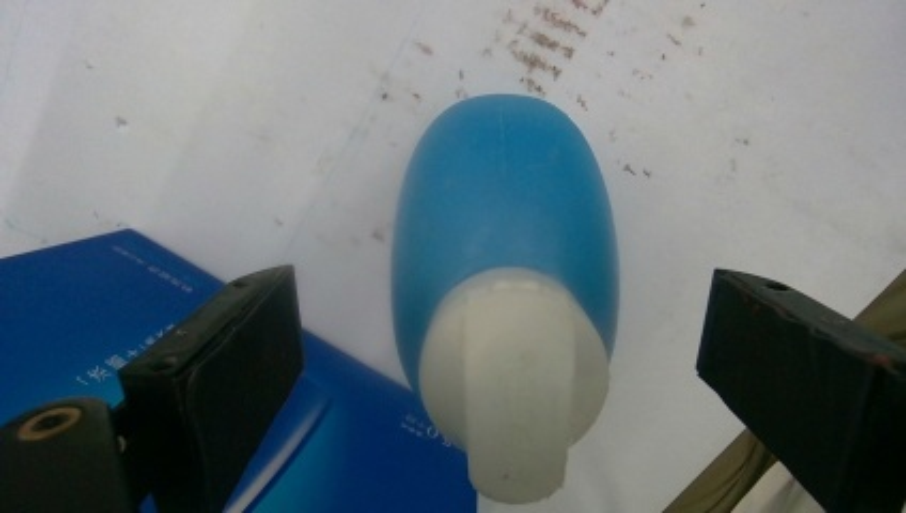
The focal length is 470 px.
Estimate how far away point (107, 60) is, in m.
0.251
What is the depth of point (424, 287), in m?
0.093
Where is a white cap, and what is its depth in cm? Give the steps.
Pixel: (513, 385)
Opposite edges: (457, 288), (566, 456)
Apparent span = √((566 − 457)² + (456 − 288)²) = 200 px
Physical span ≈ 3.3 cm
Depth = focal length × physical span ÷ apparent span = 470 × 3.3 ÷ 200 = 7.8 cm
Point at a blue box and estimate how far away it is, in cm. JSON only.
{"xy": [95, 321], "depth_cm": 19.9}
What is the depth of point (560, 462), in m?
0.073
